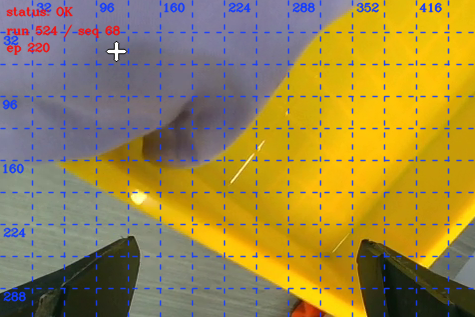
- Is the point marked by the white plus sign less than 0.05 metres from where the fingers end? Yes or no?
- no
